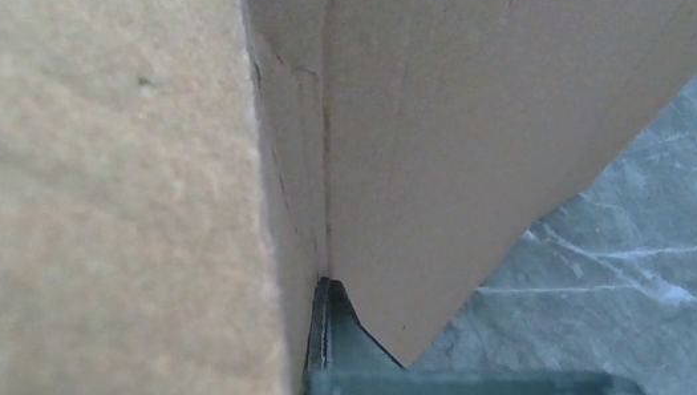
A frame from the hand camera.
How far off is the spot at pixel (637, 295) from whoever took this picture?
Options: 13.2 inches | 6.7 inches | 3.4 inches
13.2 inches
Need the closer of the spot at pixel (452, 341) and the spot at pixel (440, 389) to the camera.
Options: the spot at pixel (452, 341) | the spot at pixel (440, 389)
the spot at pixel (440, 389)
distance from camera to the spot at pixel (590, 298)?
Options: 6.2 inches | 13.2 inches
13.2 inches
